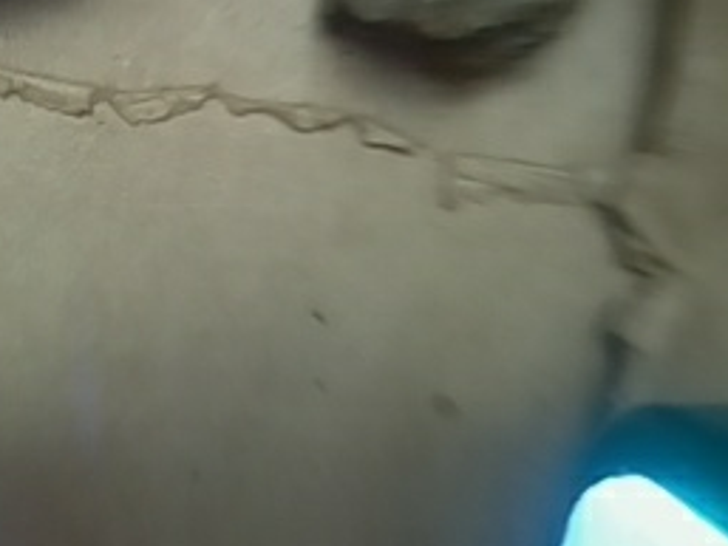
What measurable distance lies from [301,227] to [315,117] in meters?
0.015

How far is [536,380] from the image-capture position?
0.139 m

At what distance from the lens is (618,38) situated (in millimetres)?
135

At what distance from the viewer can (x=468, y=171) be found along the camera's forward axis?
0.436ft

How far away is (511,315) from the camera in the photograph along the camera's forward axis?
0.137 m

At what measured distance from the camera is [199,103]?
0.124 meters

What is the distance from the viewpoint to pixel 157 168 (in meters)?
0.125

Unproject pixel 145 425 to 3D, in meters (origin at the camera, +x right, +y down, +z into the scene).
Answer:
(-0.030, 0.021, 0.129)

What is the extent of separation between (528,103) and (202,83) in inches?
1.78

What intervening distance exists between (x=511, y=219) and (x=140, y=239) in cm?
5.1

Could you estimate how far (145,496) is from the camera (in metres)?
0.131

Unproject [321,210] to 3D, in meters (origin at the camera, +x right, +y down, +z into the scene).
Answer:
(-0.006, -0.008, 0.130)

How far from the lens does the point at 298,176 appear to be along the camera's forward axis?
0.423ft

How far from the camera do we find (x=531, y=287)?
0.137 metres

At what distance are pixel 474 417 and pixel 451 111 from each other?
4.3 centimetres

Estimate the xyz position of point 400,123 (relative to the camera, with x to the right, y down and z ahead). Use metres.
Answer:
(0.005, -0.021, 0.130)

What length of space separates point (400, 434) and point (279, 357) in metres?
0.020
